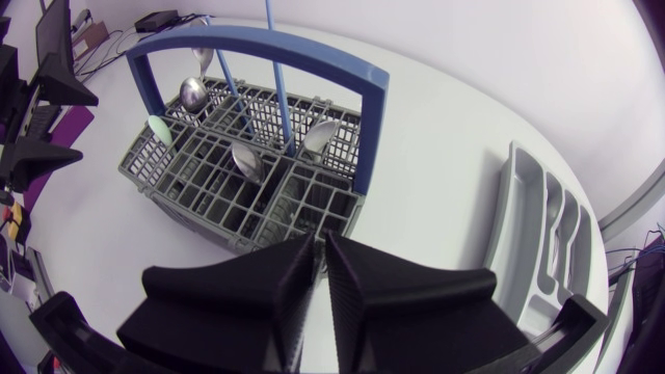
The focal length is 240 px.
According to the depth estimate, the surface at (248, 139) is 19.6 centimetres from the camera.
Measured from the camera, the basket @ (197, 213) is 15.0 centimetres away.
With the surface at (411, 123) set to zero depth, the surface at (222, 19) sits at 26.5 centimetres.
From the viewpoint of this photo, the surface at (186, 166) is 17.0 centimetres away.
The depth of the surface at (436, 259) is 25.8 centimetres.
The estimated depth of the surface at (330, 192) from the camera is 16.1 centimetres.
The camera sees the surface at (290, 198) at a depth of 15.6 centimetres.
